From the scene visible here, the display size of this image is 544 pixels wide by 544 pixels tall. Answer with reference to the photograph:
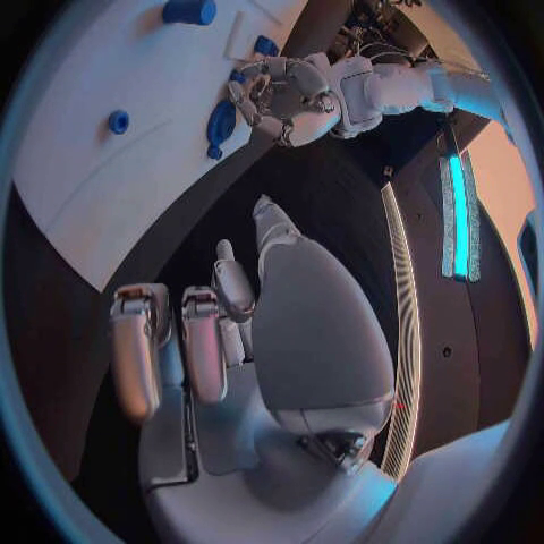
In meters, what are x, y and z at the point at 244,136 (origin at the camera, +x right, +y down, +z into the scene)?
(-0.056, -0.256, 0.305)

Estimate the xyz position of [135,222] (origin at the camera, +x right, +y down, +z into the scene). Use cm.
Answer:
(-16.4, -4.8, 14.3)

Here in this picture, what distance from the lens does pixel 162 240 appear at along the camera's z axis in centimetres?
23.8

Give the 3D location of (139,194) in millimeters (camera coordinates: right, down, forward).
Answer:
(-146, -71, 129)

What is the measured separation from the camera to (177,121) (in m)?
0.12

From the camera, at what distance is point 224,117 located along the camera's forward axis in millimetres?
178

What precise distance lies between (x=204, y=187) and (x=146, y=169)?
17.9 cm

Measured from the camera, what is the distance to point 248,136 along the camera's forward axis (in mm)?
327

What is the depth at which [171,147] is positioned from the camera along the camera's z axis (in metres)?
0.14

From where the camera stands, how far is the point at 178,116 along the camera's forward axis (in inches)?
4.57

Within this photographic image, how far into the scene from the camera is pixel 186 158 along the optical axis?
0.574ft

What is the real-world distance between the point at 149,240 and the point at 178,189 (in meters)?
0.08

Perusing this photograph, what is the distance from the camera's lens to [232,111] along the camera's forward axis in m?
0.19

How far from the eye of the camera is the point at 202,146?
0.19 metres
